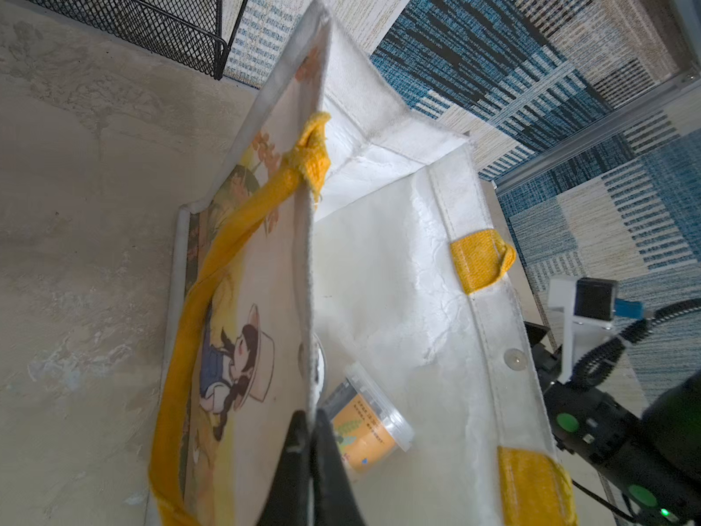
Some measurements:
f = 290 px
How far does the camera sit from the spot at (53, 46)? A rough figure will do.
I'd estimate 267 mm.
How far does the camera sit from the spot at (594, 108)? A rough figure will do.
I'd estimate 664 mm.
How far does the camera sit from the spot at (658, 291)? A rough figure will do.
I'd estimate 631 mm.
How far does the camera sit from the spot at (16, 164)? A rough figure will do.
I'd estimate 220 mm.
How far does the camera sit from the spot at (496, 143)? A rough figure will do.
I'd estimate 711 mm.
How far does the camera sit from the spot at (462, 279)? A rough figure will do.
I'd estimate 256 mm.
